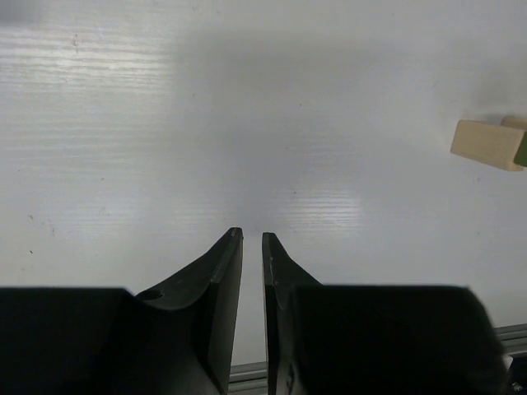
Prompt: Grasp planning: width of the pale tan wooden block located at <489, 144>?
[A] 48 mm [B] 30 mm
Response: [B] 30 mm

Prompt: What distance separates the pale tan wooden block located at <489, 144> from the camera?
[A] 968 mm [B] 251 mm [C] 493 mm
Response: [B] 251 mm

